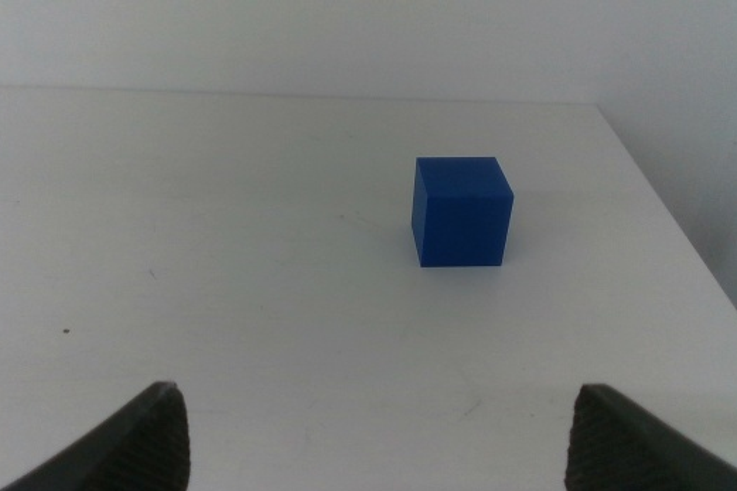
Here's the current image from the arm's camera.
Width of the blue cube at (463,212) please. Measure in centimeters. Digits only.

6

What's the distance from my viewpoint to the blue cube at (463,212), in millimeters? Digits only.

377

